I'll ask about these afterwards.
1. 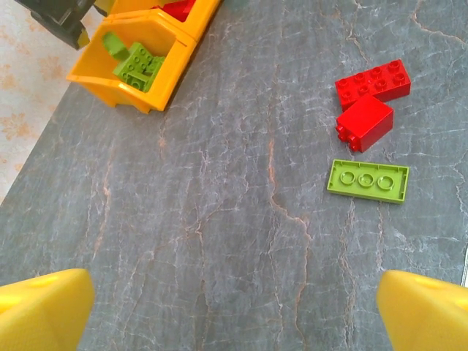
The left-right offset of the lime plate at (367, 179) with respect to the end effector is 122 mm right.
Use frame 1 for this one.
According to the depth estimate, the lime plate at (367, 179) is 262 mm from the camera.
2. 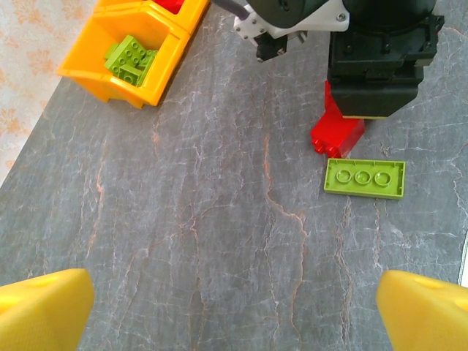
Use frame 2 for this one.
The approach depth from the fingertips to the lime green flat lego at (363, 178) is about 163 mm.
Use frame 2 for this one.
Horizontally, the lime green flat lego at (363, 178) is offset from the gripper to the right.
